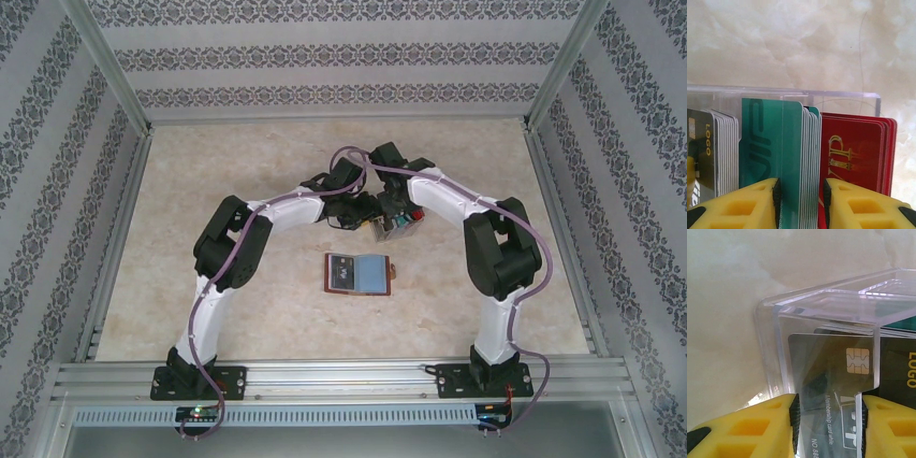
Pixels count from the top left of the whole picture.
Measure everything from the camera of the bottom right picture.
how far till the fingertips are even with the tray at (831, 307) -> I'd say 23 mm.
